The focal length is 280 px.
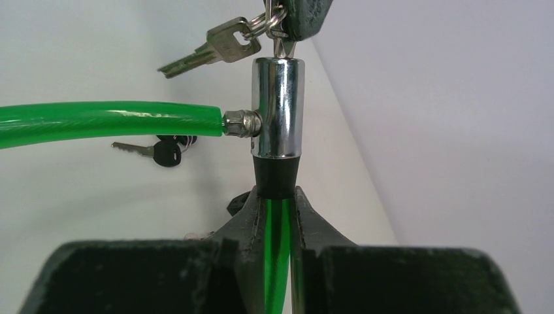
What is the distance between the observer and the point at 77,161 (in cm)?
18.3

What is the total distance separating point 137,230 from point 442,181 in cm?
60.1

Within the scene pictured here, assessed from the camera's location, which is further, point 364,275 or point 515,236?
point 515,236

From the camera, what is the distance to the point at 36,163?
165 mm

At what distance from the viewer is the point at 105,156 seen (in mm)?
198

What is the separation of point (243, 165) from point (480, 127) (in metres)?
0.509

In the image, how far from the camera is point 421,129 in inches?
24.19

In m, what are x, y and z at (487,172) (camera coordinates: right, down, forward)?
(0.414, 0.030, 0.553)

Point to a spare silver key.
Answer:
(210, 46)

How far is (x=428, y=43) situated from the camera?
0.598m

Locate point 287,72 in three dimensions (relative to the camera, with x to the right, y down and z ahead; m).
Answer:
(0.003, -0.033, 0.110)

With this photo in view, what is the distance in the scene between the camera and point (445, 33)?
1.903ft

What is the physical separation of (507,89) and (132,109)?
2.165 ft

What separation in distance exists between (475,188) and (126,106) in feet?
2.146

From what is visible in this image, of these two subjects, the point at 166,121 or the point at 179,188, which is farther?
the point at 179,188

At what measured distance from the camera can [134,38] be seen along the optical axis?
10.34 inches

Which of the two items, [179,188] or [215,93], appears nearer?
[179,188]

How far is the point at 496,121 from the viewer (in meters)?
0.542
